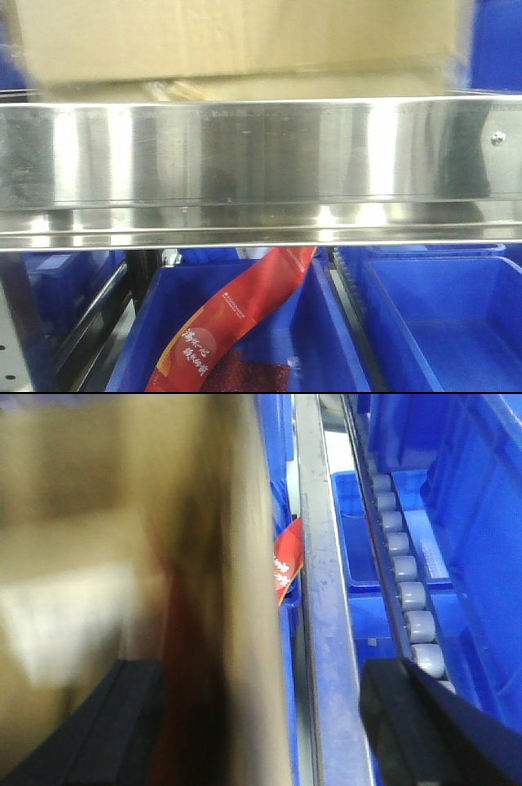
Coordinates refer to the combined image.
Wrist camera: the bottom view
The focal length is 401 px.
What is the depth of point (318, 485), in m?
0.451
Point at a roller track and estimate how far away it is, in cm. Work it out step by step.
Location: (408, 574)
Edges: (374, 550), (411, 540)
Size in the image = √((411 − 374)² + (550 − 540)²) = 38 px
Physical size ≈ 4.2 cm
Distance from the camera = focal length × physical size / size in the image = 401 × 4.2 / 38 = 44.3 cm
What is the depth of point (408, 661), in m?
0.108
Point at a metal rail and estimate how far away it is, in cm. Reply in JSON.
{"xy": [322, 599], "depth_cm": 35.8}
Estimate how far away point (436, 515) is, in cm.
48.0
